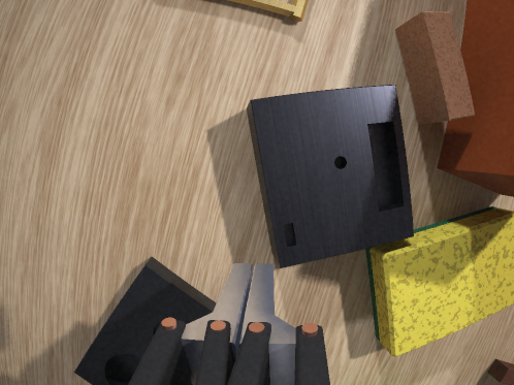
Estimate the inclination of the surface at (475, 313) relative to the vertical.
90 degrees
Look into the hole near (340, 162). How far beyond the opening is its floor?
8 millimeters
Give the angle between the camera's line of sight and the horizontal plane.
82 degrees
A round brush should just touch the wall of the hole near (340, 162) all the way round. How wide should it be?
6 millimeters
